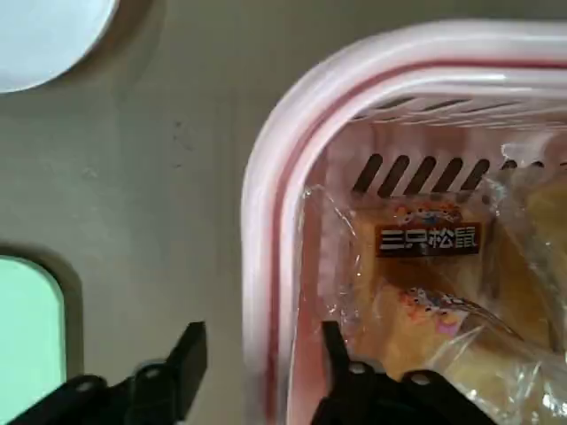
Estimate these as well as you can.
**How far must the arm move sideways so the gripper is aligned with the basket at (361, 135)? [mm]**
59 millimeters right

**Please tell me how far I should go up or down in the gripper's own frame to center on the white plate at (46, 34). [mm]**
159 millimeters up

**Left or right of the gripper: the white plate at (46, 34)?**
Left

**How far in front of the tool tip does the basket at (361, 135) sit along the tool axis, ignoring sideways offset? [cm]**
Around 8.4 centimeters

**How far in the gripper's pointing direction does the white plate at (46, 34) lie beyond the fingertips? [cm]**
Around 7.5 centimeters

